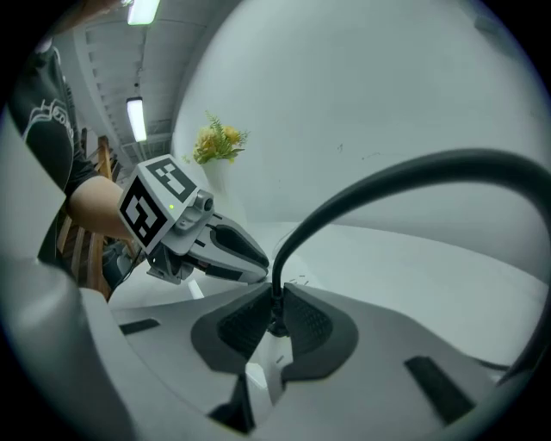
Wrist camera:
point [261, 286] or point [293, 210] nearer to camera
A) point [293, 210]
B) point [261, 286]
B
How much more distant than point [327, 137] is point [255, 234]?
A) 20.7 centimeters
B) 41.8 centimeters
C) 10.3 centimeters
C
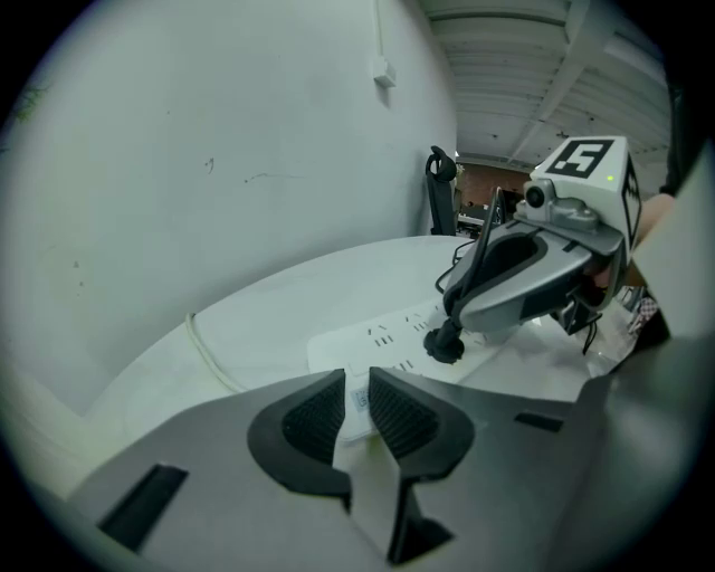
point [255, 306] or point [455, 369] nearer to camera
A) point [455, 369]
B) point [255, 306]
A
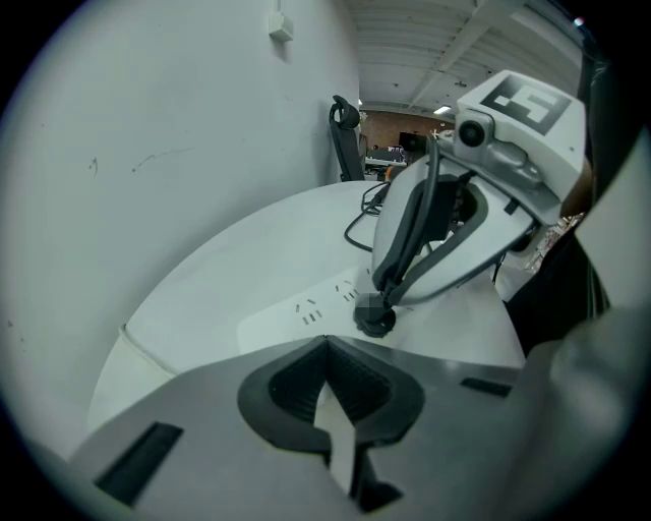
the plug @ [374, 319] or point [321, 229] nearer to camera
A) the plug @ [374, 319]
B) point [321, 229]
A
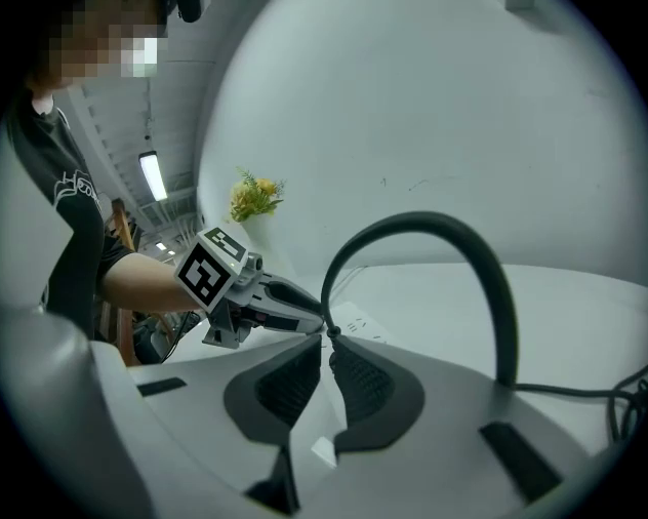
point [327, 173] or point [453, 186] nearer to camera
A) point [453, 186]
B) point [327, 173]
A
